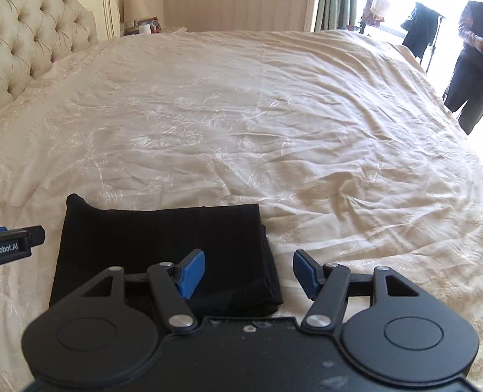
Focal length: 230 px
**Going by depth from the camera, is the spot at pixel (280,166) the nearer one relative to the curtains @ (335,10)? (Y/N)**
Y

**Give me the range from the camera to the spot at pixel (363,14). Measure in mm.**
1424

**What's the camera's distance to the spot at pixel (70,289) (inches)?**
9.7

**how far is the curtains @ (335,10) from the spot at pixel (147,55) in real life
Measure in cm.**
196.9

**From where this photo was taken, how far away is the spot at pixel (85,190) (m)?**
0.373

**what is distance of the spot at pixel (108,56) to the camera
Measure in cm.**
80.8

